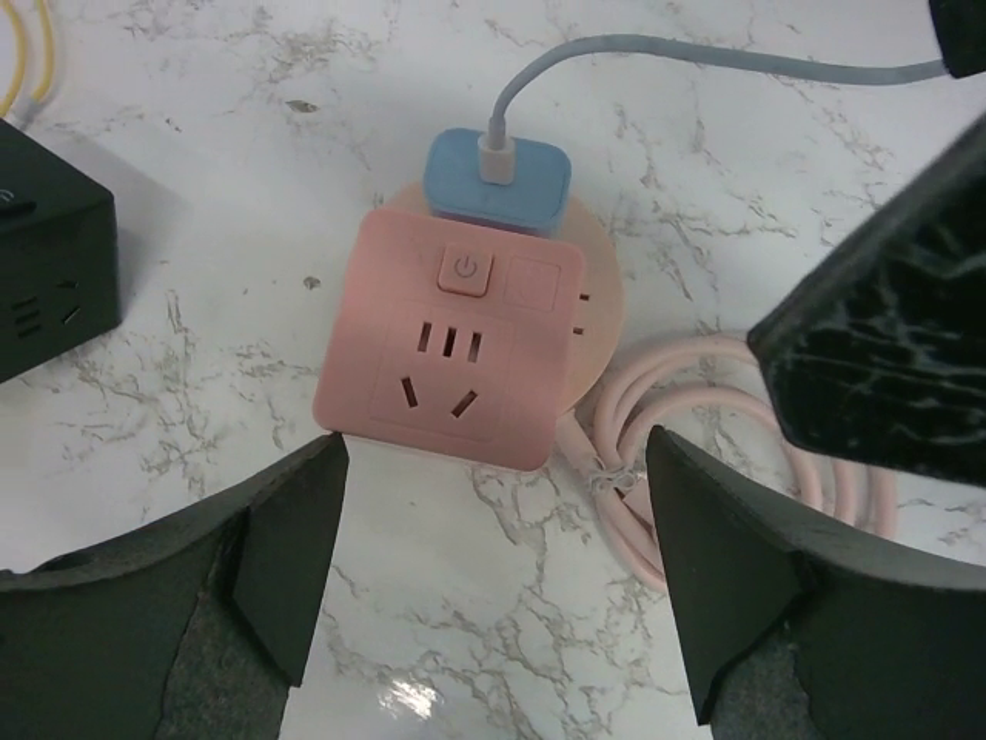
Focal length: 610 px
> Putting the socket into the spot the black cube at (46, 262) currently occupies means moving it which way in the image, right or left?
Left
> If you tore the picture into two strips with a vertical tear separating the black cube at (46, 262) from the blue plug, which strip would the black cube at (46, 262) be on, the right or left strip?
Left
